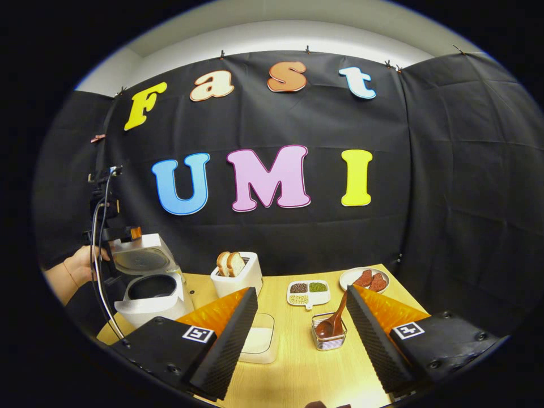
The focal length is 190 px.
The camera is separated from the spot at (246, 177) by 785 mm.
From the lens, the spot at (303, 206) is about 787 mm away.
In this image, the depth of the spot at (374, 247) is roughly 791 mm.
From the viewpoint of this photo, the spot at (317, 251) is 809 mm away.
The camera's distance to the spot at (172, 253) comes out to 855 mm.
